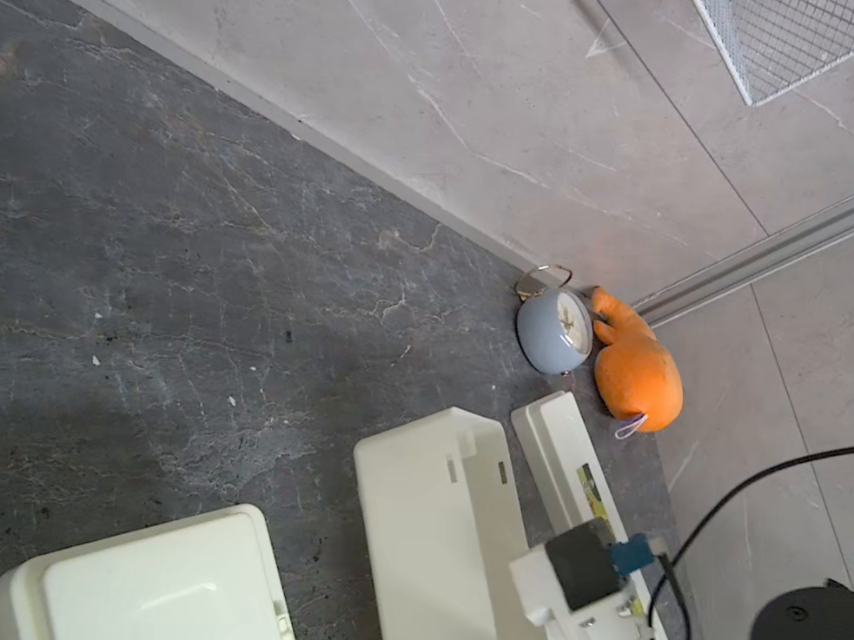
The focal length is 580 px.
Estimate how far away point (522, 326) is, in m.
0.628
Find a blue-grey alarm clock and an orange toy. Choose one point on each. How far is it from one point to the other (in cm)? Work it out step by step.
Blue-grey alarm clock: at (554, 319), depth ~ 61.2 cm
Orange toy: at (641, 391), depth ~ 69.9 cm
Difference across the image ~ 13.3 cm
Depth difference = 69.9 - 61.2 = 8.7 cm
Straight-line distance = sqrt(difference across the image**2 + depth difference**2) = sqrt(13.3**2 + 8.7**2) = 15.9 cm
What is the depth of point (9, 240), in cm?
28.6
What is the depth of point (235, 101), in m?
0.427
